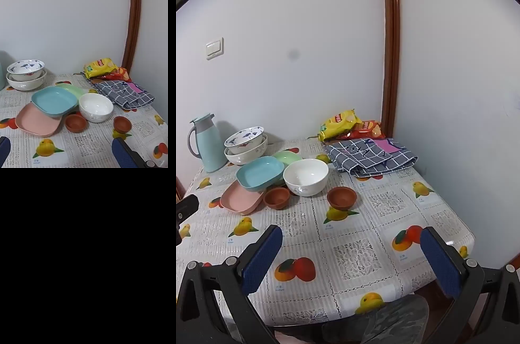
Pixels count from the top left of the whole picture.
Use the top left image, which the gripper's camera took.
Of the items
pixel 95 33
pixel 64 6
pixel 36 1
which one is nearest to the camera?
pixel 36 1

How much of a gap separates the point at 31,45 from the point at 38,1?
0.252m

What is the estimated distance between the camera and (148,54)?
2.266 ft

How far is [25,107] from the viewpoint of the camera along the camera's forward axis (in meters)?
0.383

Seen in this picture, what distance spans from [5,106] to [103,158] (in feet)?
1.303

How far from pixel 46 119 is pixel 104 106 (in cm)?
21.4

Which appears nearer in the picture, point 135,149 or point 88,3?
point 135,149

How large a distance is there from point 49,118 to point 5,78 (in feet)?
1.337

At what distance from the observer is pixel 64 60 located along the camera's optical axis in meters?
0.700

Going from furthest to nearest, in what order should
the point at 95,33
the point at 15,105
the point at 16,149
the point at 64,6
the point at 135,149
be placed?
the point at 95,33 → the point at 64,6 → the point at 15,105 → the point at 135,149 → the point at 16,149

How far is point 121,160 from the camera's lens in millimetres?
83

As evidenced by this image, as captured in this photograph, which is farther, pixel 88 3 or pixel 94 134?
pixel 88 3

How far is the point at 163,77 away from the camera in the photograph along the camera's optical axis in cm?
60.7

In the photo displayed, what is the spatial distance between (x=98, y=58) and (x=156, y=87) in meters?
0.411

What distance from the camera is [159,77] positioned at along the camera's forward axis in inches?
24.87

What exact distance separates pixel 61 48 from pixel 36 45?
140mm

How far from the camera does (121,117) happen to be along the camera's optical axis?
0.420 m

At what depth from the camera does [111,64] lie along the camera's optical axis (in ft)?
2.159

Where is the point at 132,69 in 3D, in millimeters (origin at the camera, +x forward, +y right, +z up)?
(854, 360, 114)

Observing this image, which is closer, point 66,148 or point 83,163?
point 83,163

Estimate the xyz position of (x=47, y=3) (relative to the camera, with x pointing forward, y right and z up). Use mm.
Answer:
(514, -162, 428)

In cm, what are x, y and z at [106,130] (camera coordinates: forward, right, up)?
(38.7, 8.1, -15.4)

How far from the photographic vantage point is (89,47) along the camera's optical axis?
0.730 m
